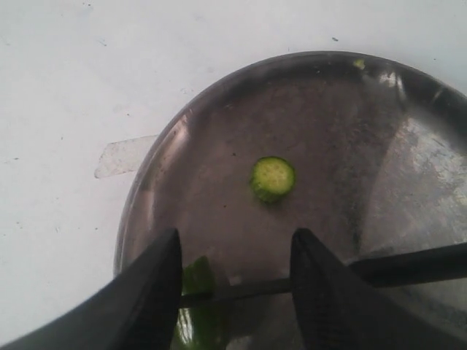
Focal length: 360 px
(1) How much space is there between your fingertips and the small green vegetable located at 198,275? Report lengths in meters. No need to be exact. Tell me briefly.
Solution: 0.07 m away.
(2) At what distance from the camera does the slick plate located at 146,211 appear? Report lengths in meters. No need to be exact. Tell me briefly.
Solution: Looks like 0.19 m.
(3) Looking at the image, is the slick plate located at 146,211 situated on the gripper's left or right? Tell me briefly.
Solution: Left, that's it.
